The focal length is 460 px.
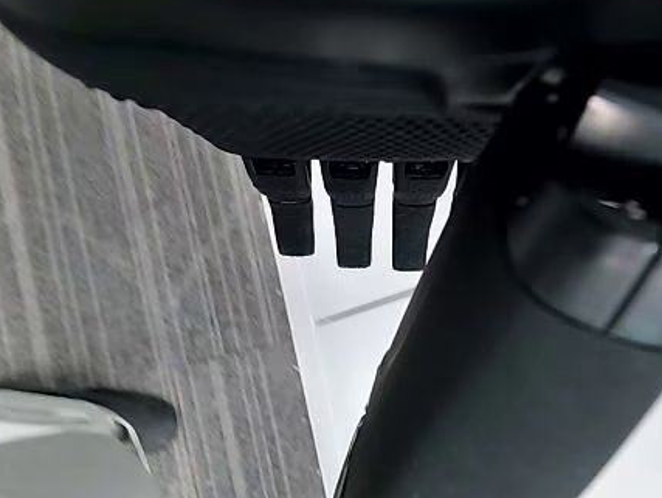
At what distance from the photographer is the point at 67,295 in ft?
1.859

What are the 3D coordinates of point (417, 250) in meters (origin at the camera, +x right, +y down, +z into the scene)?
(0.030, 0.000, 0.156)

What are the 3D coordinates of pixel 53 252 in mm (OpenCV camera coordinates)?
(-317, 6, 573)

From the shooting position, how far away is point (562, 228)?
43mm

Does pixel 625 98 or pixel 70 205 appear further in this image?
pixel 70 205

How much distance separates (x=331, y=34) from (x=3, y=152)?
2.143 feet

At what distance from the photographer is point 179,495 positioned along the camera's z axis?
0.536 meters

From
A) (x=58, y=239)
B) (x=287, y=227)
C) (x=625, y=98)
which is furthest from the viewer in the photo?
(x=58, y=239)

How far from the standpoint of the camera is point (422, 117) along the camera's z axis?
0.063 meters

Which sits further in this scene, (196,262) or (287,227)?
(196,262)

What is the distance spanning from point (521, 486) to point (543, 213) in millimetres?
39

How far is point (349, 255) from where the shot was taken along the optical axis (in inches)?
6.81

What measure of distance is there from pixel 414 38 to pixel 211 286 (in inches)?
23.63

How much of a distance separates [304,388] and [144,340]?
0.207 metres

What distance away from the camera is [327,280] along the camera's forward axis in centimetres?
50.3

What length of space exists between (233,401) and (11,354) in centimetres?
24.2

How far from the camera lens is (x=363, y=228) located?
0.159 meters

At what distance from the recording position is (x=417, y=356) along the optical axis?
0.192 ft

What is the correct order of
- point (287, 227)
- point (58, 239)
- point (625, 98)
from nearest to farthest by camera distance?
point (625, 98), point (287, 227), point (58, 239)

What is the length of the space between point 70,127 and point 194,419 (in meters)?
0.382

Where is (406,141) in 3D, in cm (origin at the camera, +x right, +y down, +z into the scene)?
(1.3, -1.8, 7.8)

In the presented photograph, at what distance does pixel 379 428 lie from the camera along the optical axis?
66 mm

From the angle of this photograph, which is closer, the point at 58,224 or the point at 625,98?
the point at 625,98
